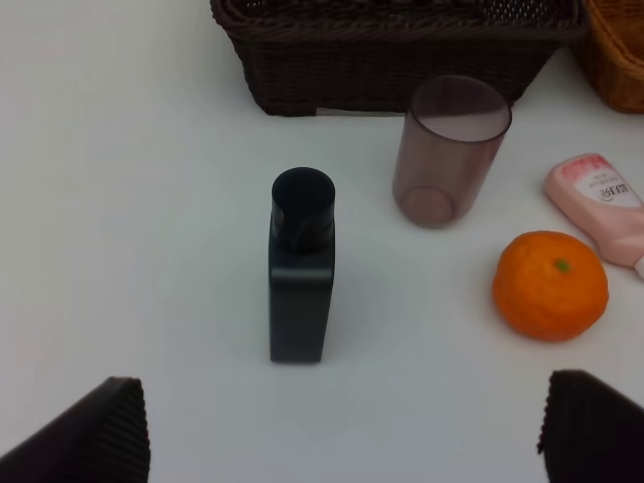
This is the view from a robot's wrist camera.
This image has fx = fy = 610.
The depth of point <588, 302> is 15.2 inches.
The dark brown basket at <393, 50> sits 18.4 inches from the camera.
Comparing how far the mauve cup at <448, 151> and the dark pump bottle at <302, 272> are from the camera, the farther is the mauve cup.
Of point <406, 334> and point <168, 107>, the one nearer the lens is point <406, 334>.
